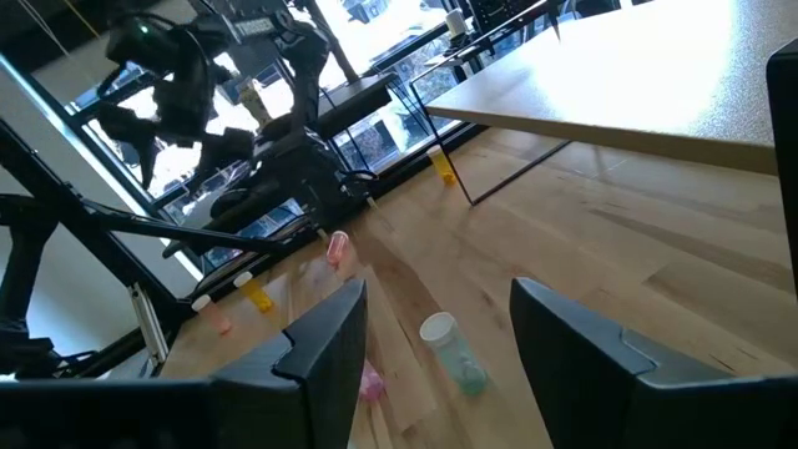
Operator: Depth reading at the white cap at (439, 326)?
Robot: 28.5 centimeters
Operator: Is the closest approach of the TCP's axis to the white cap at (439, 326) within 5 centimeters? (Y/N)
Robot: N
